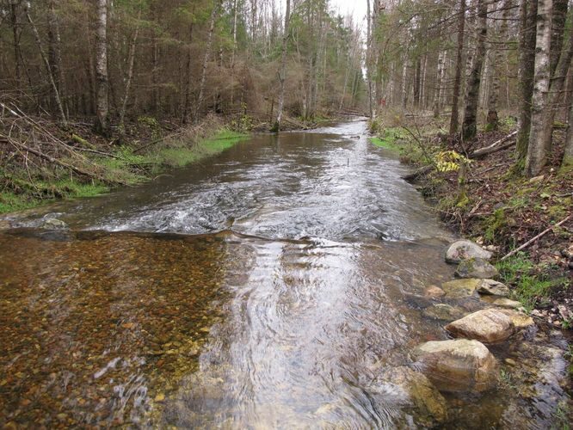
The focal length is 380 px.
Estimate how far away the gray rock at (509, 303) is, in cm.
513.3
